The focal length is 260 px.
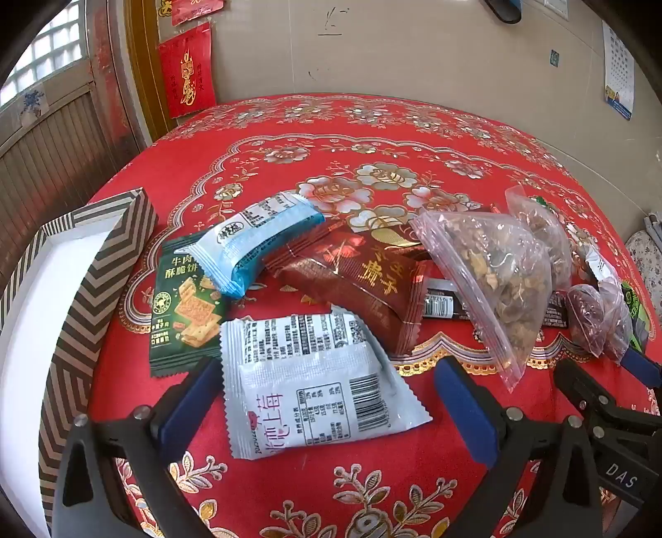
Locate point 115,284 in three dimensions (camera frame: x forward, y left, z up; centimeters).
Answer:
(12.7, 14.2, 0.0)

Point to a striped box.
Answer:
(82, 265)

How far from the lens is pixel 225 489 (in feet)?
0.25

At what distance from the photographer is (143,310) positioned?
0.426 feet

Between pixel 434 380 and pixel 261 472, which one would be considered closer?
pixel 261 472

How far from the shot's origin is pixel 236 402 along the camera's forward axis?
0.298 ft

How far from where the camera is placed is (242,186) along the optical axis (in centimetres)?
20.4

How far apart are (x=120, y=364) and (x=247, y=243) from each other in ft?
0.35

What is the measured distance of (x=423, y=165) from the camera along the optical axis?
0.23 metres

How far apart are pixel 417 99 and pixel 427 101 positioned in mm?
23

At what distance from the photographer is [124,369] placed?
0.11 metres

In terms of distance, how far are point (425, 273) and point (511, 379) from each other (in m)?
0.07

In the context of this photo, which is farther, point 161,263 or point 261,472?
point 161,263

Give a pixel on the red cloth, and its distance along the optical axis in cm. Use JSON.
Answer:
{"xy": [372, 137], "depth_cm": 27.4}

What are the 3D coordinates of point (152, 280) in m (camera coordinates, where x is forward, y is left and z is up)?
(0.144, 0.119, 0.003)

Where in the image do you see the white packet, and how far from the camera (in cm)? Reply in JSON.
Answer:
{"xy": [314, 384], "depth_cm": 9.0}

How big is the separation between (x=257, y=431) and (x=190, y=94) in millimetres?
738

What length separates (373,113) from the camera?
34.5 centimetres

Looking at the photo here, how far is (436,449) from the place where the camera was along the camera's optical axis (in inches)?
3.45

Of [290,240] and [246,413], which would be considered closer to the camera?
[246,413]
